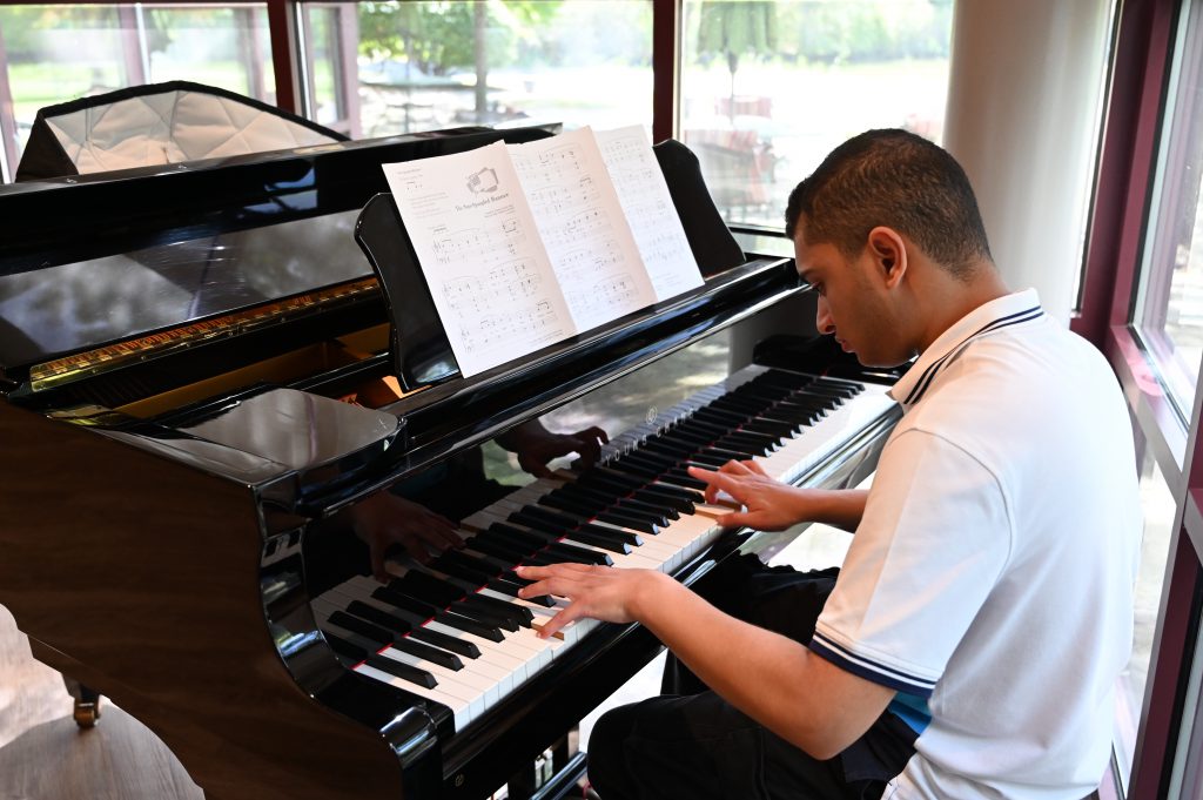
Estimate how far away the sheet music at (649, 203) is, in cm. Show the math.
Opposite edges: (616, 128), (681, 294)
Actual span ≈ 36.3 cm
Span in pixels = √((681 − 616)² + (294 − 128)²) = 178 px
Focal length ≈ 1070 px
Depth = focal length × actual span ÷ span in pixels = 1070 × 36.3 ÷ 178 = 218.2 cm
